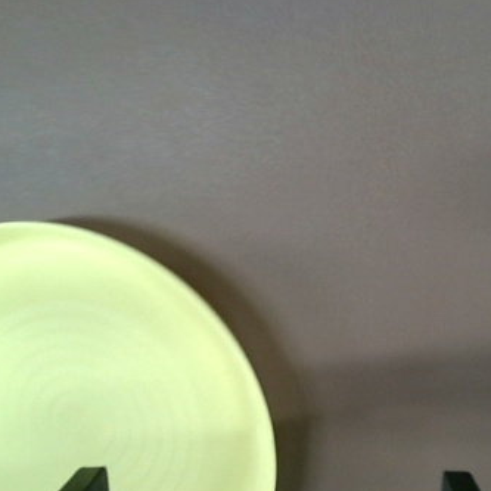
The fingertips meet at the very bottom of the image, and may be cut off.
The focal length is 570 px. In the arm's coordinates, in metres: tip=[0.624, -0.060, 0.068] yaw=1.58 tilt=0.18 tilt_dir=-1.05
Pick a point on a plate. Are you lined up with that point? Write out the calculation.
Plate: at (67, 416)
Going straight down, the gripper lands at: (317, 391)
Error right in the picture ≈ -0.108 m
Error up in the picture ≈ -0.014 m
Picture right, in the arm's axes = (cos(yaw), sin(yaw)) = (cos(1.58), sin(1.58)) = (-0.009, 1.000)
Picture up, in the arm's axes = (-sin(yaw), cos(yaw)) = (-1.000, -0.009)
Move = error right × picture right + error up × picture up = -0.108 × (-0.009, 1.000) + (-0.014) × (-1.000, -0.009) = (0.015, -0.108) m
Target = tip + move = (0.624, -0.060) + (0.015, -0.108) = (0.639, -0.168) m
Distance to move = √(0.015² + (-0.108)²) = 0.109 m
Lined up (within 0.02 m)? 0.109 ≥ 0.02, so no
